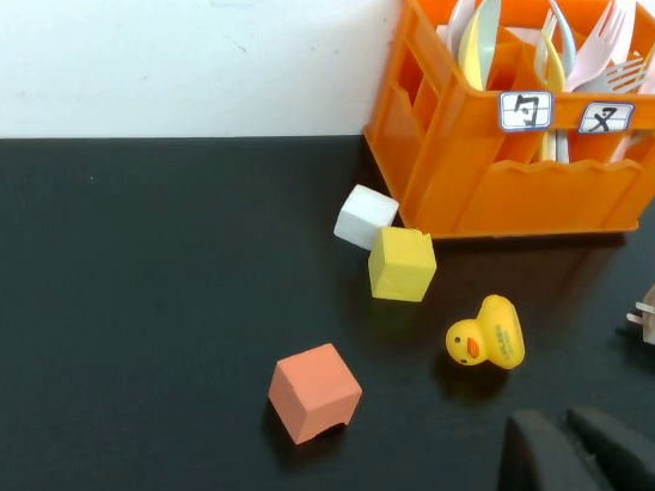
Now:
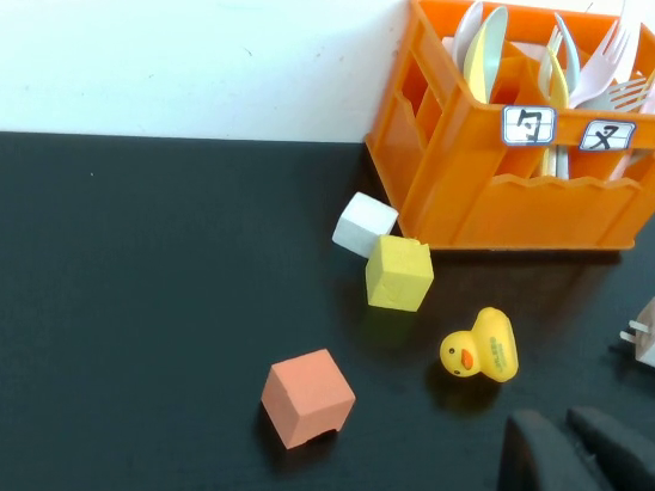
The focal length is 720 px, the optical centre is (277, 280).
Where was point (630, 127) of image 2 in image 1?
[629, 108]
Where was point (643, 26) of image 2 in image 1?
[639, 6]
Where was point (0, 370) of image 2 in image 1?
[7, 377]
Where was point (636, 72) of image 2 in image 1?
[633, 52]
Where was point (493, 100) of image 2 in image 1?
[489, 87]
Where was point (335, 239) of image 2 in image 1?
[336, 232]
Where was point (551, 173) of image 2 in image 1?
[551, 158]
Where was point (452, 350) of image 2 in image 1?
[458, 339]
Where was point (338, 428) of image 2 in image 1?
[346, 421]
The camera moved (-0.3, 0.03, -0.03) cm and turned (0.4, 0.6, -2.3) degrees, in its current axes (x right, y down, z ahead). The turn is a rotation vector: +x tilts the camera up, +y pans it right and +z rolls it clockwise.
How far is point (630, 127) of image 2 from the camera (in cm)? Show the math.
In image 1: (629, 108)
Lens distortion: small
With the camera's turn undone = (629, 108) rotated by (-0.4, -0.6, 2.3) degrees = (626, 128)
Parallax in x = 626 - 630 = -4 px, too small to triangulate
Estimated depth: about 49.5 cm
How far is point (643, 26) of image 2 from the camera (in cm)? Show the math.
In image 1: (639, 6)
Lens distortion: small
With the camera's turn undone = (639, 6) rotated by (-0.4, -0.6, 2.3) degrees = (639, 28)
Parallax in x = 639 - 643 = -4 px, too small to triangulate
Estimated depth: about 58.8 cm
